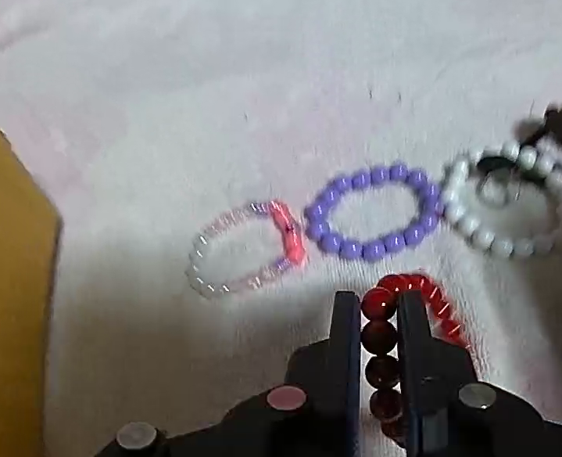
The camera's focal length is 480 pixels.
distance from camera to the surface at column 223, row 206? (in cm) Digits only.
23.2
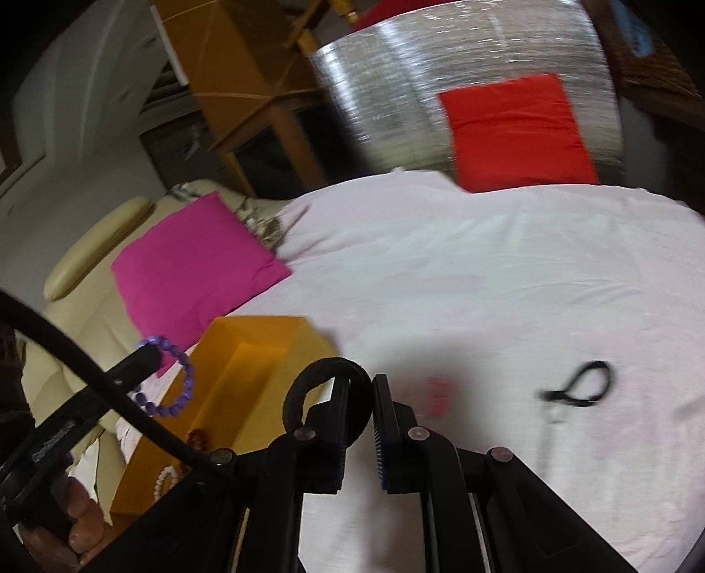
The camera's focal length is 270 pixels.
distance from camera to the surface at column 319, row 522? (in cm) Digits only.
16.3
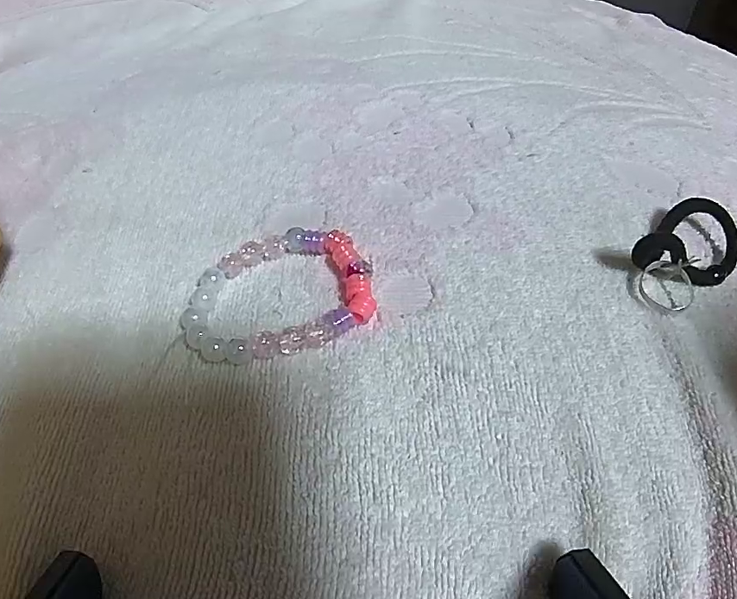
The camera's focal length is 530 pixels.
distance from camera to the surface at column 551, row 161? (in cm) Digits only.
20.3
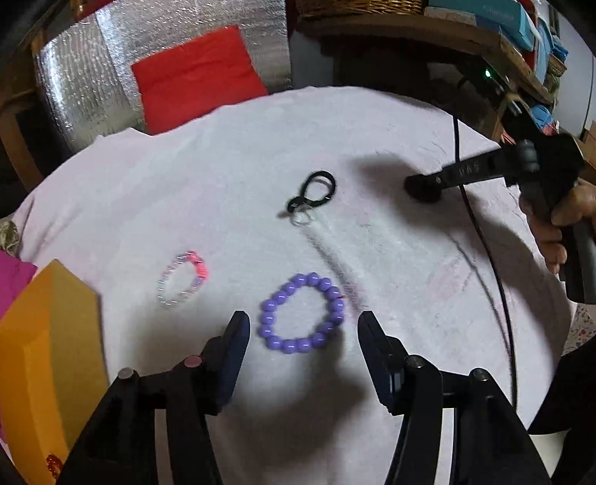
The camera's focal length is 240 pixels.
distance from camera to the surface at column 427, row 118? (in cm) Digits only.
39.5
